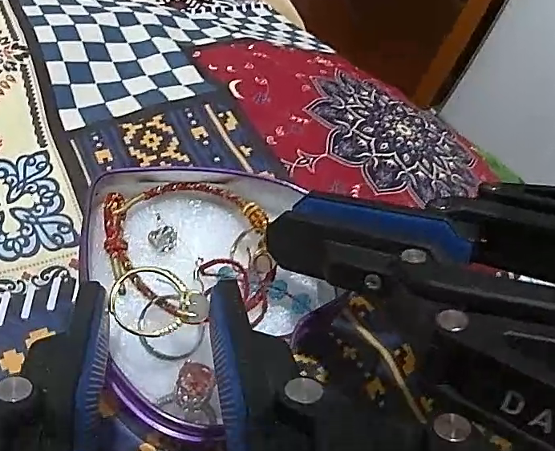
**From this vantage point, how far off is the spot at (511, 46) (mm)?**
~1021 millimetres.

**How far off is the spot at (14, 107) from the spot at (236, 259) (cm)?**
~12.6 centimetres.

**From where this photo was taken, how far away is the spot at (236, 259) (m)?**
~0.174 metres.

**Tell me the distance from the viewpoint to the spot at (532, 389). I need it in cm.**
~8.0 centimetres.

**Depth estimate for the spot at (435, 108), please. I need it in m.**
~1.259 metres.

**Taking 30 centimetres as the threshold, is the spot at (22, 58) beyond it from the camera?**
No.

